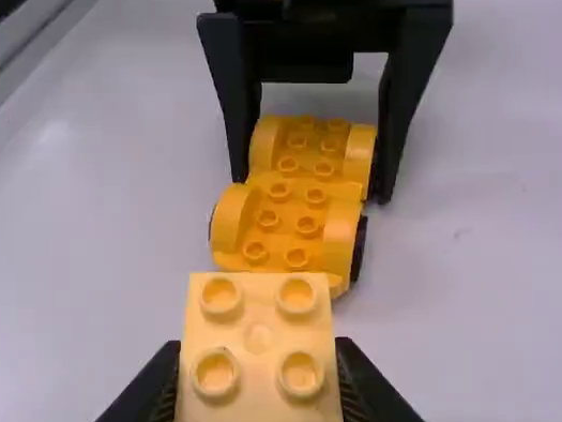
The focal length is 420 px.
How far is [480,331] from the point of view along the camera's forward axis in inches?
6.19

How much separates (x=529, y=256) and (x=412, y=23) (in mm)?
107

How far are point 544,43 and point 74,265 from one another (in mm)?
319

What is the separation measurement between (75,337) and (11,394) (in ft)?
0.09

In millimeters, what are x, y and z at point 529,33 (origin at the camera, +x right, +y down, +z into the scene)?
(171, -122, 296)

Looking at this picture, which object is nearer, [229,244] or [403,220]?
[229,244]

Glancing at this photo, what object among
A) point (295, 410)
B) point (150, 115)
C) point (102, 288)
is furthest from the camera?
point (150, 115)

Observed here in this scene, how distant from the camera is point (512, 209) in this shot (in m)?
0.20

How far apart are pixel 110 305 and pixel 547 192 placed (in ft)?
0.67

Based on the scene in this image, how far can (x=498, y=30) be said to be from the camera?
302mm

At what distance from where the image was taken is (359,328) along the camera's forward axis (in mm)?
161

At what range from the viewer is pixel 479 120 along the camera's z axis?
0.24m

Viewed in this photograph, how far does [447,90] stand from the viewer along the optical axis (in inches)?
10.18

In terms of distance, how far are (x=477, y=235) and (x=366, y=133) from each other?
6.6cm

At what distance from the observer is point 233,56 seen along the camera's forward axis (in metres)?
0.18

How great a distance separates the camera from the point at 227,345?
86 mm

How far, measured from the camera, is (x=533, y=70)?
26.6 cm

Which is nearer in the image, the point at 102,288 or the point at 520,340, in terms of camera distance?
the point at 520,340

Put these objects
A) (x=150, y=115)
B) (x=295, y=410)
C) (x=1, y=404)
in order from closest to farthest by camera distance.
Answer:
(x=295, y=410)
(x=1, y=404)
(x=150, y=115)

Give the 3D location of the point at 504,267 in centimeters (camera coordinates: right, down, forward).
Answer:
(9.1, 2.3, 17.5)

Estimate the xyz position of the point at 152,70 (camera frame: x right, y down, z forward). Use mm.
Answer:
(-94, -103, 303)

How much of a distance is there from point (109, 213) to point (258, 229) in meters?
0.09
